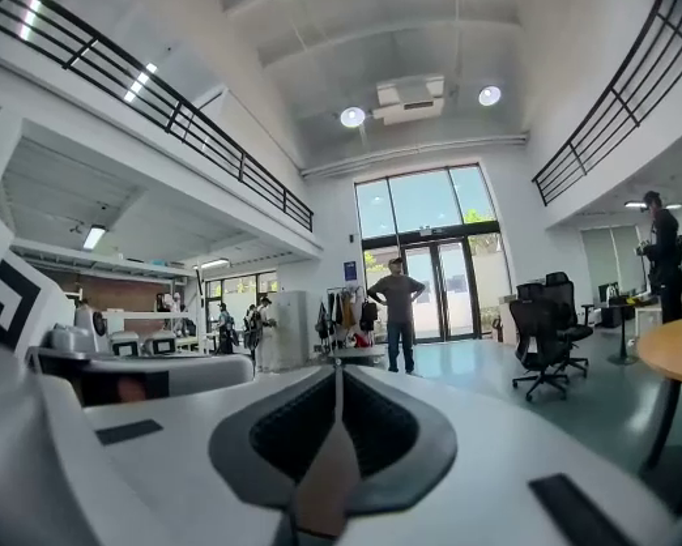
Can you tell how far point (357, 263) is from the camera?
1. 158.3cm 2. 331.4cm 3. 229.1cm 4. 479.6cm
4. 479.6cm
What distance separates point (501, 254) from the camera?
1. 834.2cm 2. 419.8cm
2. 419.8cm
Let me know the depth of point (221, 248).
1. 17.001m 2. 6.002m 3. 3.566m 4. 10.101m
3. 3.566m
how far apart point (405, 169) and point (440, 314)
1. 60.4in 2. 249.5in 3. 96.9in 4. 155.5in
4. 155.5in
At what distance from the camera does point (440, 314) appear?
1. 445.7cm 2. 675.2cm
1. 445.7cm
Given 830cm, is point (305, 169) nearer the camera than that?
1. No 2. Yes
2. Yes
